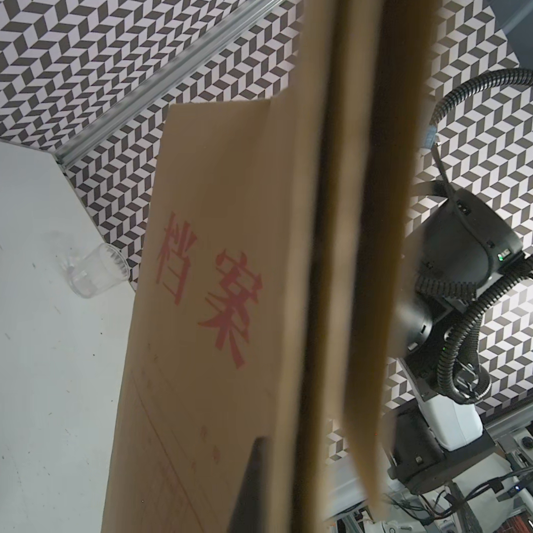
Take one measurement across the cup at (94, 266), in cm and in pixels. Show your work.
True span ≈ 6.6 cm
Opposite edges: (88, 254), (106, 289)
Span in the image = √((106 − 88)² + (289 − 254)²) = 39 px
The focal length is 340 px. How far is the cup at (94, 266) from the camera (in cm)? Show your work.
Distance from the camera = focal length × true span ÷ span in the image = 340 × 6.6 ÷ 39 = 57.5 cm
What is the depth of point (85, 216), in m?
0.715
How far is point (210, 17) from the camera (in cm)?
67.6
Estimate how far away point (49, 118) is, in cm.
65.3
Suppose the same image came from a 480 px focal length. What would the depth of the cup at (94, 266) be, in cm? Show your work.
Distance from the camera = focal length × true span ÷ span in the image = 480 × 6.6 ÷ 39 = 81.2 cm
